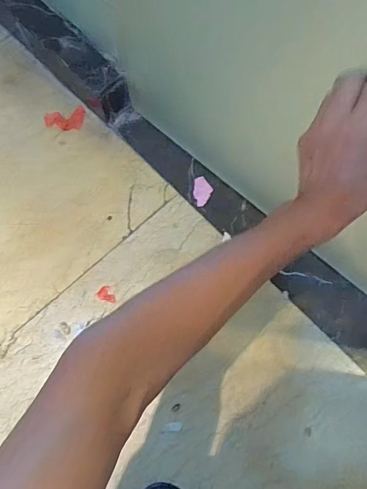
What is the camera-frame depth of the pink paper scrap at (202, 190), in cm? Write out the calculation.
Opposite edges: (202, 176), (202, 207)
Physical size across the line of sight ~ 5.9 cm
Size in the image = 207 - 176 = 31 px
Focal length ~ 370 px
Distance from the camera = focal length * physical size / size in the image = 370 * 5.9 / 31 = 70.4 cm
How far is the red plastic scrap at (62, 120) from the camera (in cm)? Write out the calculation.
Opposite edges: (45, 124), (85, 115)
Physical size across the line of sight ~ 8.8 cm
Size in the image = sqrt((85 - 45)**2 + (124 - 115)**2) = 41 px
Distance from the camera = focal length * physical size / size in the image = 370 * 8.8 / 41 = 79.4 cm
